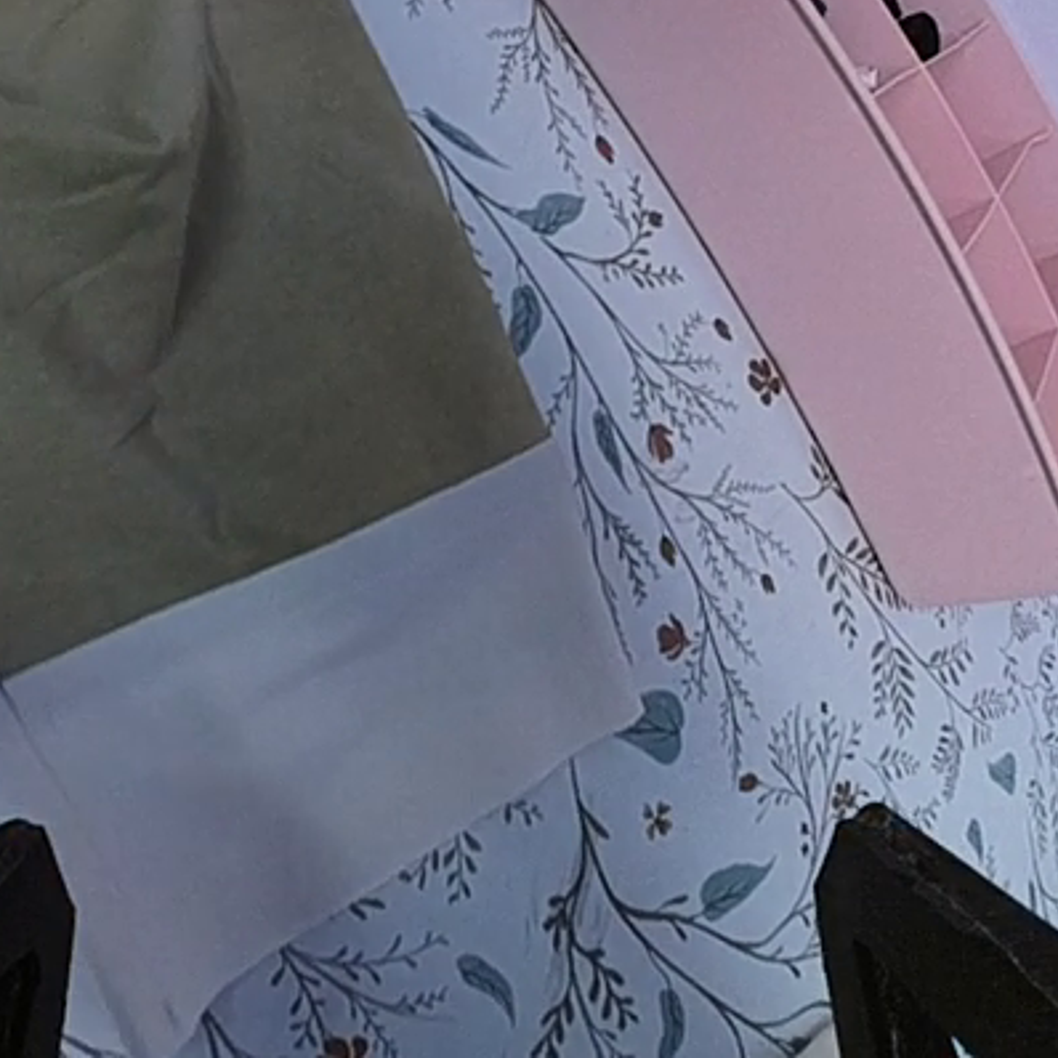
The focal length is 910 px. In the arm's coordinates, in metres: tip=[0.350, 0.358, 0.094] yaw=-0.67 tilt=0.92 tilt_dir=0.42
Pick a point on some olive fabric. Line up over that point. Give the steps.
Olive fabric: pixel (128, 307)
Going straight down, the gripper lands at: (220, 813)
Error right in the image ≈ -0.026 m
Error up in the image ≈ 0.098 m
Image right, in the arm's axes = (cos(yaw), sin(yaw)) = (cos(-0.67), sin(-0.67)) = (0.784, -0.621)
Image up, in the arm's axes = (-sin(yaw), cos(yaw)) = (0.621, 0.784)
Move = error right × image right + error up × image up = -0.026 × (0.784, -0.621) + 0.098 × (0.621, 0.784) = (0.040, 0.093) m
Target = tip + move = (0.350, 0.358) + (0.040, 0.093) = (0.390, 0.451) m
Distance to move = √(0.040² + 0.093²) = 0.101 m
Lined up before the move (within 0.02 m)? 0.101 ≥ 0.02, so no
